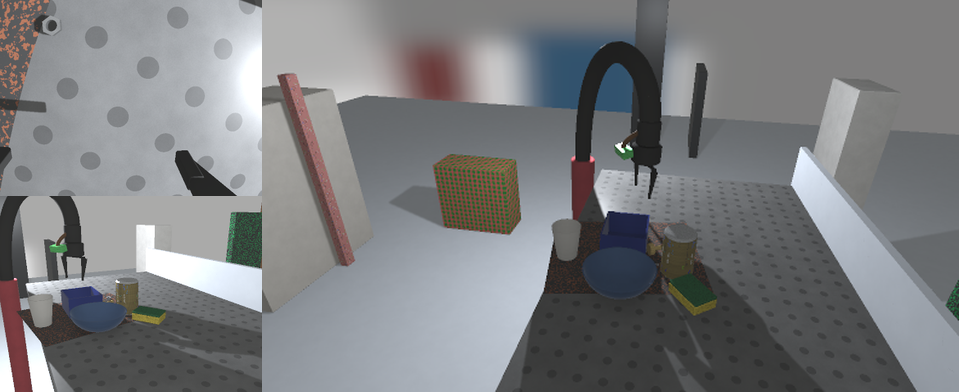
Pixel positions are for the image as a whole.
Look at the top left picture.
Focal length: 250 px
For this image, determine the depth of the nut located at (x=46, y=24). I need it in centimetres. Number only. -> 16.3
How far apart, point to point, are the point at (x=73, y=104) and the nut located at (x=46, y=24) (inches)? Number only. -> 2.5
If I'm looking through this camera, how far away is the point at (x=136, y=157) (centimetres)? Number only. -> 19.8
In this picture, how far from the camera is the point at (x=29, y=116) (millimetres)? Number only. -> 183
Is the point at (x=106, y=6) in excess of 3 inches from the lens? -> yes
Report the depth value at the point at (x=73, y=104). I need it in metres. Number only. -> 0.184
